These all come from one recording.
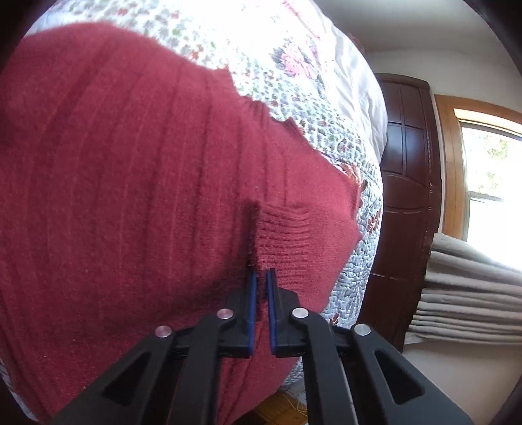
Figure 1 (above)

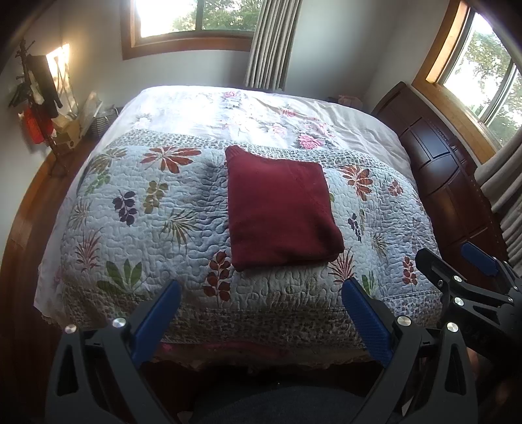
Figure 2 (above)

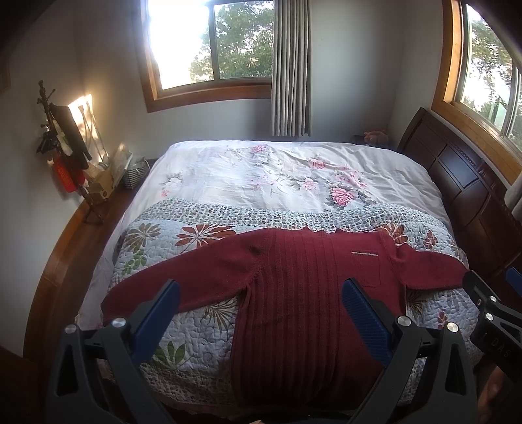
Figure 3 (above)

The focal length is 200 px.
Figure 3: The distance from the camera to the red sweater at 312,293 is 418 millimetres.
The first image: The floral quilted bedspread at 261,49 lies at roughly 379 millimetres from the camera.
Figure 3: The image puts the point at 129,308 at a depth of 381 millimetres.
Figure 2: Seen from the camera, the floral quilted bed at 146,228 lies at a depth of 399 millimetres.
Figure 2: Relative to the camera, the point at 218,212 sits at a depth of 424 millimetres.
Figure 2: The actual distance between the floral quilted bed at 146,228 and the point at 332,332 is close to 477 millimetres.
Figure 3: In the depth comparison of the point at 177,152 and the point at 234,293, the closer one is the point at 234,293.
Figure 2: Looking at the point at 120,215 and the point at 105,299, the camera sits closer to the point at 105,299.
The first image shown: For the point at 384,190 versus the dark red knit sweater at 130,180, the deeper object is the point at 384,190.
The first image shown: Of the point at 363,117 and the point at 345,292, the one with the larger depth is the point at 363,117.
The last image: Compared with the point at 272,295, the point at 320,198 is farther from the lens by 536 millimetres.
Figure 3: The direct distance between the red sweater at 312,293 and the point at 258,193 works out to 679 millimetres.
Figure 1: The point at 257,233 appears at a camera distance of 135 millimetres.
